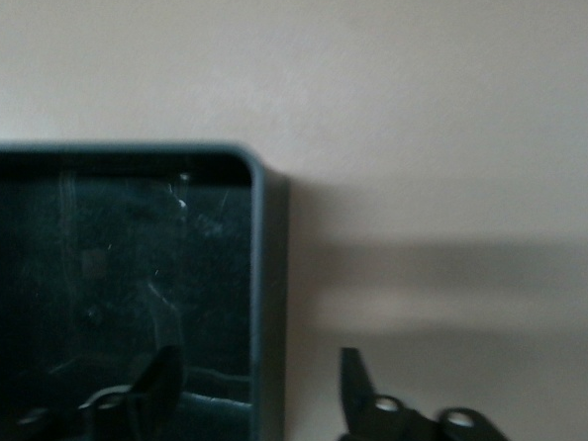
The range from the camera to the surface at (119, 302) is 274 millimetres.
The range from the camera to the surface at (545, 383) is 226 millimetres.
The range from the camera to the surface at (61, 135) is 279 millimetres.
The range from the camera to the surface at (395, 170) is 236 millimetres.
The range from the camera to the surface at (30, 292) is 288 millimetres.
